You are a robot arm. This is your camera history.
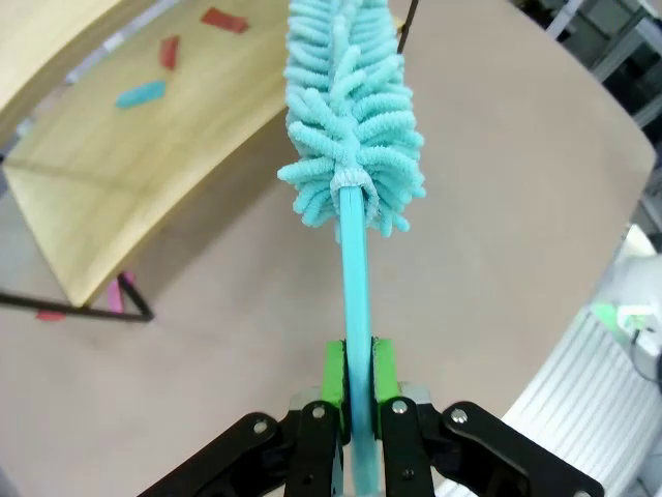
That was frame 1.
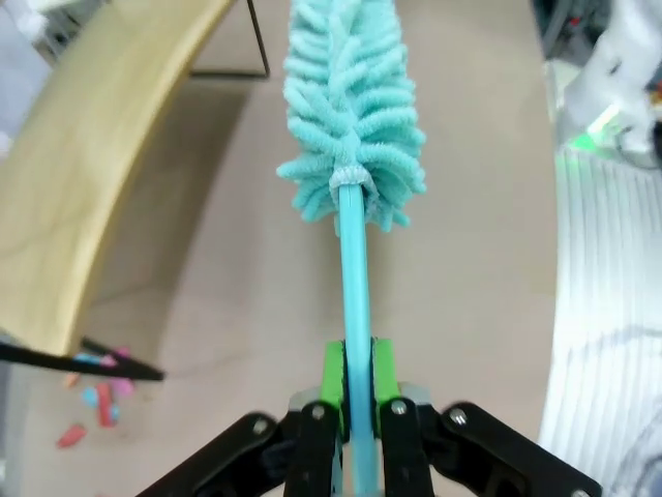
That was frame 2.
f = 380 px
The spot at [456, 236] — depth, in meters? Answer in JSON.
{"value_m": 0.386}
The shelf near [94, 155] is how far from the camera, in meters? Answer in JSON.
{"value_m": 0.254}
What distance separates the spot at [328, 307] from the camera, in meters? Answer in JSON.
{"value_m": 0.369}
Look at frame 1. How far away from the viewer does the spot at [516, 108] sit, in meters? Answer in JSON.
{"value_m": 0.498}
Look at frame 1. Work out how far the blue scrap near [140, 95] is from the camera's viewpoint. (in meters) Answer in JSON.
{"value_m": 0.289}
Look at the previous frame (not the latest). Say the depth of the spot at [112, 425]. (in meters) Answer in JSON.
{"value_m": 0.377}
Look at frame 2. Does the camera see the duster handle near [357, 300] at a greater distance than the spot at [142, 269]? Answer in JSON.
{"value": false}
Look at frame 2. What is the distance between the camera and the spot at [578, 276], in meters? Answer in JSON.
{"value_m": 0.505}
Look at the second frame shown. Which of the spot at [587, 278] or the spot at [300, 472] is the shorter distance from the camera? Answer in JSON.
{"value": "spot at [300, 472]"}
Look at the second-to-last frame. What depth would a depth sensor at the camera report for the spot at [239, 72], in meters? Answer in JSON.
{"value_m": 0.299}
